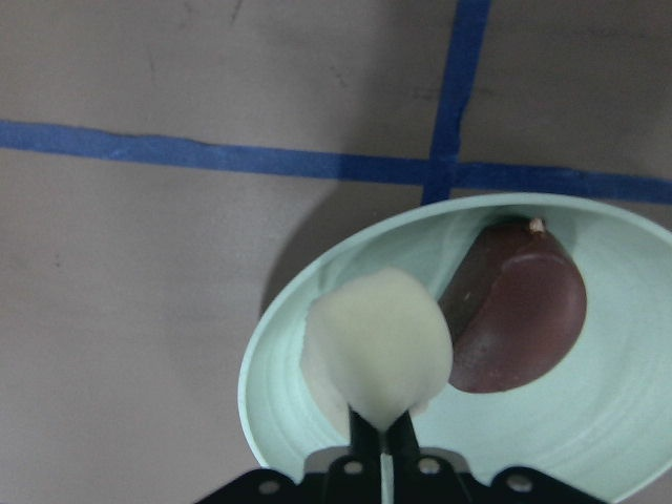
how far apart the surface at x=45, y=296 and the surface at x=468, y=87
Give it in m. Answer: 0.190m
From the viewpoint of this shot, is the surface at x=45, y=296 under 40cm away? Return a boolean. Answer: True
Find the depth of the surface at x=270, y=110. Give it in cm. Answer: 16.6cm
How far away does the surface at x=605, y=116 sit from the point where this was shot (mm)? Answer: 165mm
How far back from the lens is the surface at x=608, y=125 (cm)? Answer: 16.6cm
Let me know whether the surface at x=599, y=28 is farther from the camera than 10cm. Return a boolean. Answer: True
